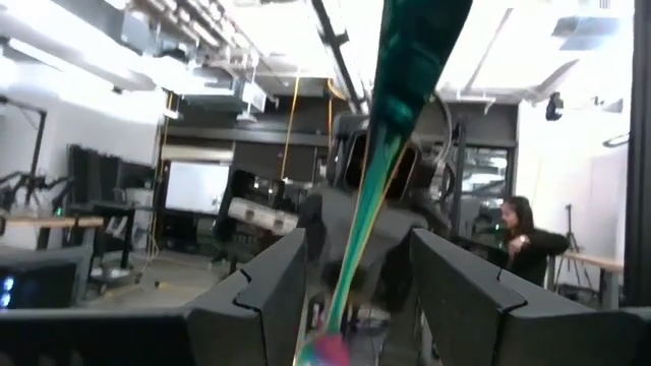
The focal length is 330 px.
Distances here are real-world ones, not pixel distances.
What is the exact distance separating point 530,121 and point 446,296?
5.418 m

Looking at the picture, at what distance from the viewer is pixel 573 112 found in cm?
429.6

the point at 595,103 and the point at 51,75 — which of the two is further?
the point at 595,103

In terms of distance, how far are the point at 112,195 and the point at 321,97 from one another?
308.1 centimetres

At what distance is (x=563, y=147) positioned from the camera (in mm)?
4333

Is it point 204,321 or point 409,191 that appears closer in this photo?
point 204,321

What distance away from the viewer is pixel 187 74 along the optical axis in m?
4.206

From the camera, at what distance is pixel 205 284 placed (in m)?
4.217

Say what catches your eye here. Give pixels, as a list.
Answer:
- teal handle (412, 61)

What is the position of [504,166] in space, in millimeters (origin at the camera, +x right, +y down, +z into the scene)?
(2569, -292, 4806)

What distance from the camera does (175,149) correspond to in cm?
521.8

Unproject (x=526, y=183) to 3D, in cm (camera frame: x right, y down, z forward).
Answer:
(276.3, -3.7, 457.6)

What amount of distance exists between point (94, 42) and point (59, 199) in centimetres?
164.8

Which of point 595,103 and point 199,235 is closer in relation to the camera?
point 595,103

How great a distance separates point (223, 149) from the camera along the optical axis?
16.924 feet

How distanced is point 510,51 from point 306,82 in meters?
2.659

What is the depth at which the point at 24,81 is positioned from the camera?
344.3 centimetres

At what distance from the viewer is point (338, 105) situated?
5.058m
